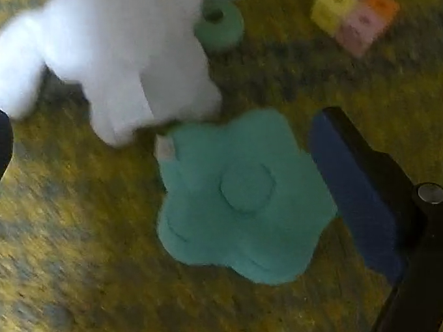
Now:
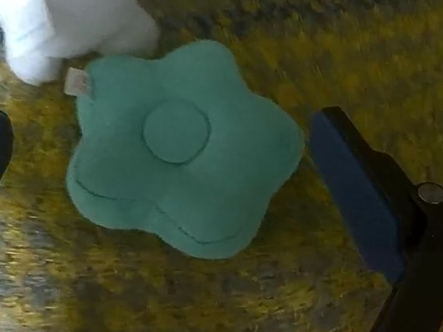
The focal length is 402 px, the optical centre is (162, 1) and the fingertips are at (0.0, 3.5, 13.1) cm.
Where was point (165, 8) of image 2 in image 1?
[224, 75]
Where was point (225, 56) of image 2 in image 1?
[281, 121]
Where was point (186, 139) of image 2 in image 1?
[255, 192]
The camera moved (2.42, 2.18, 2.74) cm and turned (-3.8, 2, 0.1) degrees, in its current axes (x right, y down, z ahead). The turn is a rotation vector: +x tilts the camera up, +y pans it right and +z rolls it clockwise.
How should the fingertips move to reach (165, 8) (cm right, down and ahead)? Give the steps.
In image 1: (224, 75)
Lens distortion: small
Corrected for the turn = (224, 75) rotated by (3.8, -2, -0.1) degrees = (209, 47)
Shift in x = 209 - 165 = 44 px
Pixels from centre = 209 - 162 = 47 px
Depth = (focal length * move right - pixels from centre * move ahead) / shift = (402 * 2.42 - 47 * 2.74) / 44 = (972.84 - 128.78) / 44 = 844.06 / 44 = 19.2 cm
Right of the camera = (x - centre x) * depth / focal length = (165 - 162) * 19.2 / 402 = 0.1 cm
Down from the camera = (y - centre y) * depth / focal length = (8 - 1) * 19.2 / 402 = 0.3 cm
Offset = (right, down, depth) - fingertips = (0.1, 0.3, 19.2) - (0.0, 3.5, 13.1) = (0.1, -3.2, 6.1) cm
Between the fingers? no
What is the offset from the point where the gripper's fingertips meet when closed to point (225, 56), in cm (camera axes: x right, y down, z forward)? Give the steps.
In image 1: (281, 121)
Lens distortion: too large to triangulate
Depth: about 14.1 cm
Right of the camera = (x - centre x) * depth / focal length = (225 - 162) * 14.1 / 402 = 2.2 cm
Down from the camera = (y - centre y) * depth / focal length = (56 - 1) * 14.1 / 402 = 1.9 cm
Offset = (right, down, depth) - fingertips = (2.2, 1.9, 14.1) - (0.0, 3.5, 13.1) = (2.2, -1.6, 1.0) cm
Between the fingers? maybe
